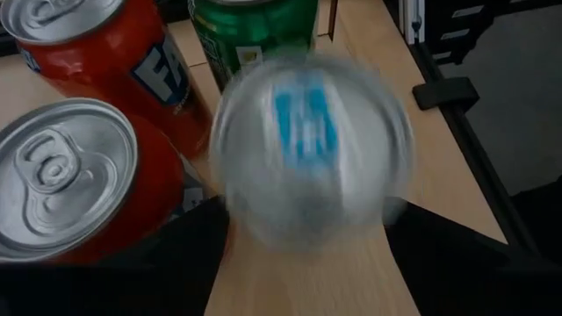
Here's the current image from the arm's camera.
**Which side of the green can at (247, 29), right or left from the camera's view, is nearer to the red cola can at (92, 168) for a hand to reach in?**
Left.

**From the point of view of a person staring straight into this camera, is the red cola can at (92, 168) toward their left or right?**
Right.

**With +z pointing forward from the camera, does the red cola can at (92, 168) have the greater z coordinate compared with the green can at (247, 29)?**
No.

